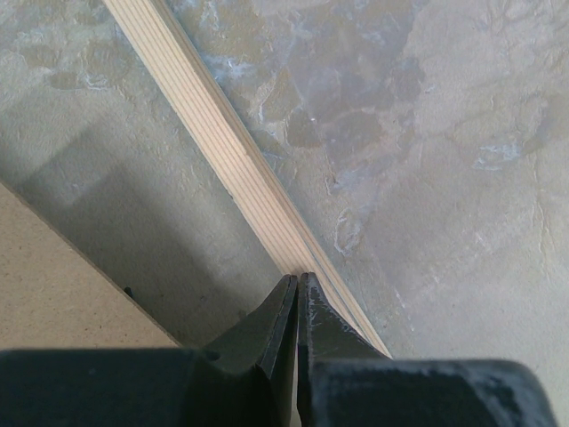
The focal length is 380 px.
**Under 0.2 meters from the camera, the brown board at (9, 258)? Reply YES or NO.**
YES.

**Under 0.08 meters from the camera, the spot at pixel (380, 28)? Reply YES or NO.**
NO.

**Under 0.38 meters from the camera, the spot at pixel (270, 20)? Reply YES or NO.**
YES.

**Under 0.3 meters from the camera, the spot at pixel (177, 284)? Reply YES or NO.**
YES.

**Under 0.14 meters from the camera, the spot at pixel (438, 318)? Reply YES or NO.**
NO.

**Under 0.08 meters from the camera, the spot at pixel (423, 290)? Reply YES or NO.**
NO.

